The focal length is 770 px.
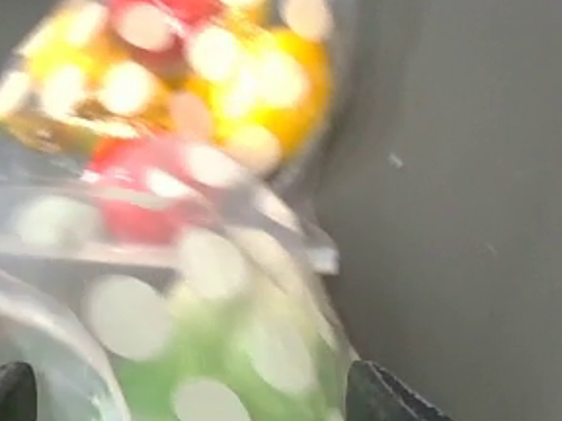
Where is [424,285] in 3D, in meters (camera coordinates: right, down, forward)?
(0.071, 0.038, 0.391)

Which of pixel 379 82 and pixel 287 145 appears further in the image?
pixel 379 82

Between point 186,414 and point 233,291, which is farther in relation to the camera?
point 233,291

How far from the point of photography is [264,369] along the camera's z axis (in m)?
0.260

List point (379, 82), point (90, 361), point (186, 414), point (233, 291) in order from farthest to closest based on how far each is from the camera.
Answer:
point (379, 82), point (233, 291), point (186, 414), point (90, 361)

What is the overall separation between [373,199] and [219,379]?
201 millimetres

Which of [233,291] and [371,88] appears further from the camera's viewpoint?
[371,88]

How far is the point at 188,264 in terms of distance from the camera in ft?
0.848

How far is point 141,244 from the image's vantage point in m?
0.252

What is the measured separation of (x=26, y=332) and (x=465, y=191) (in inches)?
10.71

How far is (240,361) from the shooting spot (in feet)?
0.842

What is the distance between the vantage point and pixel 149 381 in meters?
0.234

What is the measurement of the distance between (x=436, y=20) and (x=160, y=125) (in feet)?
0.592

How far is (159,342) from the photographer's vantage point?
24.0cm

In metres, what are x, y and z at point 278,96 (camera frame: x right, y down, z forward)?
(-0.002, -0.059, 0.408)

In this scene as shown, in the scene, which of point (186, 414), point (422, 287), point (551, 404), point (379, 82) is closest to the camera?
point (186, 414)

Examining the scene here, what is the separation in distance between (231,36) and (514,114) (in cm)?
15.5

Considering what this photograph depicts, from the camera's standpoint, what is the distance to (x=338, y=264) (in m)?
0.416

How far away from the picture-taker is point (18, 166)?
44.1 cm

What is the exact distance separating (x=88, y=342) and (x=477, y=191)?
26.3 centimetres

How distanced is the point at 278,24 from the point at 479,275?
166 millimetres

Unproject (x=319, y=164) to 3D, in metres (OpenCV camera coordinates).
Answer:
(0.021, -0.026, 0.452)

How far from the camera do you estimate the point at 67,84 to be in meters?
0.423
